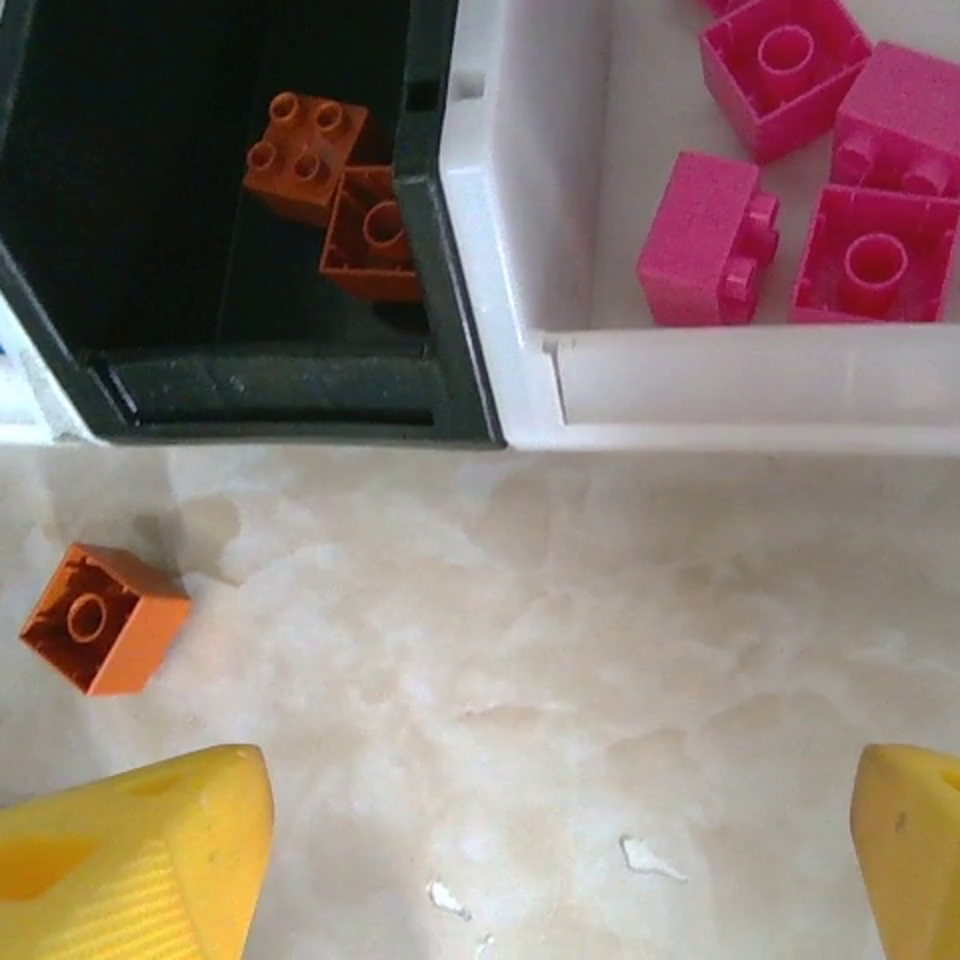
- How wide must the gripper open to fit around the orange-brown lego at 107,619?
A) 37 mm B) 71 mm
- A)
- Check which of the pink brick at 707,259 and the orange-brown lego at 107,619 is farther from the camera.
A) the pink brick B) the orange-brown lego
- B)
